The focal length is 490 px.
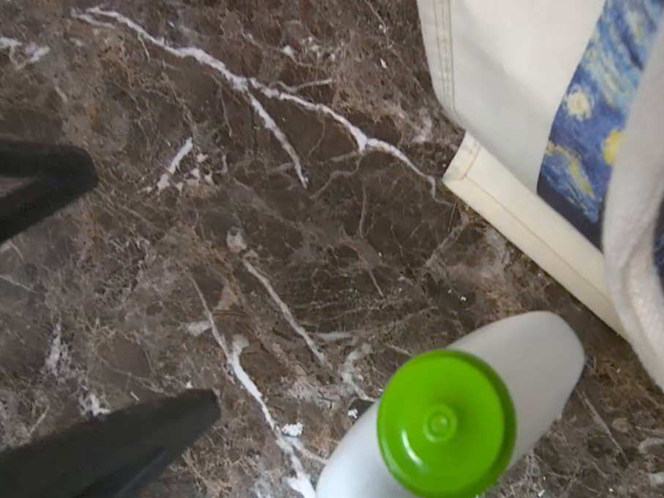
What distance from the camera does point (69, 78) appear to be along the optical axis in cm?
41.6

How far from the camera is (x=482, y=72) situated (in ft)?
0.612

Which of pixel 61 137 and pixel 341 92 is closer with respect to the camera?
pixel 341 92

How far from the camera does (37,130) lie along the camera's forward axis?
40.8 cm

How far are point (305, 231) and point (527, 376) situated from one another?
0.220 m

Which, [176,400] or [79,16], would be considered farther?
[79,16]

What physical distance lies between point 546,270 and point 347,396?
136 millimetres

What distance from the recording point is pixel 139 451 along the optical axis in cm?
13.0

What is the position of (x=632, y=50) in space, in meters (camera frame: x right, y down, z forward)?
(0.084, -0.052, 0.129)

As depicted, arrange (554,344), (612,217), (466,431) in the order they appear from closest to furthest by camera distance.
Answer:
(466,431), (612,217), (554,344)

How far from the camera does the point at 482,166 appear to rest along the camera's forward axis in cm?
29.5

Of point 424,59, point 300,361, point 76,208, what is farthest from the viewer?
point 76,208

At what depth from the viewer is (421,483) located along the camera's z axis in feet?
0.275

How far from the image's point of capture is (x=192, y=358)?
321 millimetres

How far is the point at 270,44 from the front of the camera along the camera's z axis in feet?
1.250

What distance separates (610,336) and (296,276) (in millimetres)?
193

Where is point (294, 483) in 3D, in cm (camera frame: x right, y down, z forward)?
(-1.9, 12.5, 28.0)

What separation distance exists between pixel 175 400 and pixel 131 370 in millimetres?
211

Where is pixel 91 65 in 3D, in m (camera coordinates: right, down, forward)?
(-0.168, -0.122, 0.415)

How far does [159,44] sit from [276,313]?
0.215m

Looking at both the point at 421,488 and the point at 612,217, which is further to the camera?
the point at 612,217

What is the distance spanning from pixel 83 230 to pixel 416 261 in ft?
0.739

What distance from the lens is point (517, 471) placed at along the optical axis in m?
0.248
